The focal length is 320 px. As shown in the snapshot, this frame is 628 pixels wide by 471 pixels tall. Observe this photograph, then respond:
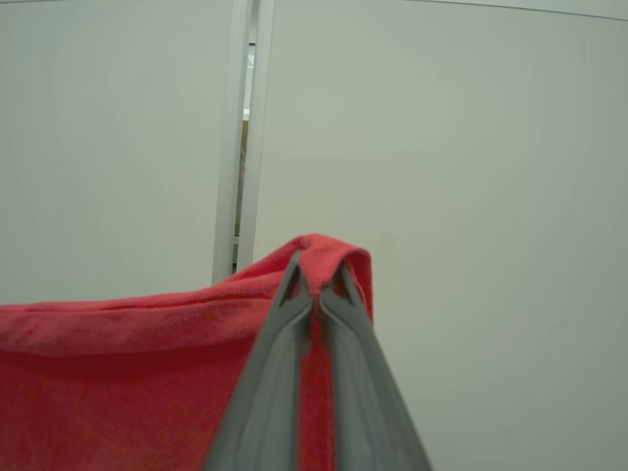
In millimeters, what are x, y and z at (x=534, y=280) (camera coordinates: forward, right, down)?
(640, 433, 90)

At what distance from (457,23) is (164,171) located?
2.204 ft

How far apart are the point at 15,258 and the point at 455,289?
37.40 inches

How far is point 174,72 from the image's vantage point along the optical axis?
66.6 centimetres

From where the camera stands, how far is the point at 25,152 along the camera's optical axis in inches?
26.83

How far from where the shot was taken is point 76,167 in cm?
67.7

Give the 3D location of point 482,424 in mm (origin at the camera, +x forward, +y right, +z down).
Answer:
(635, 332, 374)

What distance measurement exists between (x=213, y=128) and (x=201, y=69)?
0.130 metres

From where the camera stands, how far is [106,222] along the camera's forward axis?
67.4 centimetres

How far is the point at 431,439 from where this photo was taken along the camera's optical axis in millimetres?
622

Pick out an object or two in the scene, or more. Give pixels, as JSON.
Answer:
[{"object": "garment", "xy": [82, 366]}]

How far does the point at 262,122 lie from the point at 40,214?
0.532 meters

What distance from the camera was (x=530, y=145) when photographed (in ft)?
2.101

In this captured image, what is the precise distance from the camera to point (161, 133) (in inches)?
26.31

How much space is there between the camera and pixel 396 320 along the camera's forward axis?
0.643 metres
